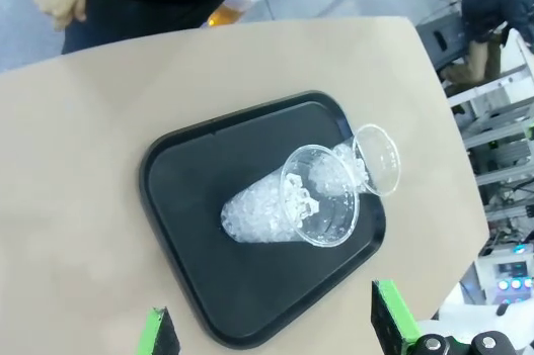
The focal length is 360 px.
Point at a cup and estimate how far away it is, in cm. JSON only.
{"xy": [287, 206], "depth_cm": 31.0}
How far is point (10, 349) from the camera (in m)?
0.286
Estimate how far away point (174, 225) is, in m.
0.397
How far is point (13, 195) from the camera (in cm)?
31.1
